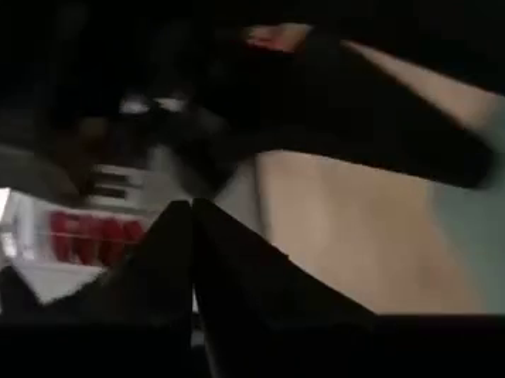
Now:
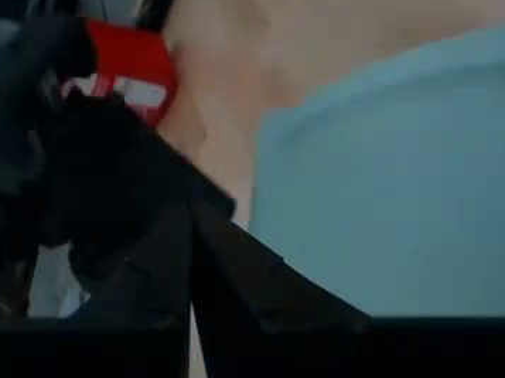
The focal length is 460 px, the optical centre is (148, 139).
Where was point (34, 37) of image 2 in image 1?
moved
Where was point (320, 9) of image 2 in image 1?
out of view
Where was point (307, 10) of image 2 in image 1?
out of view
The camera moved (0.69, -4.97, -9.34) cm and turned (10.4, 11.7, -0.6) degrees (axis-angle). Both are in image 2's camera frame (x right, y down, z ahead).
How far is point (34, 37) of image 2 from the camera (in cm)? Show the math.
Match in image 1: it moved, so can't triangulate
Depth: about 18.6 cm
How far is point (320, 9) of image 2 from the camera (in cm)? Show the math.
Match in image 1: out of view, so can't triangulate
Depth: about 31.2 cm
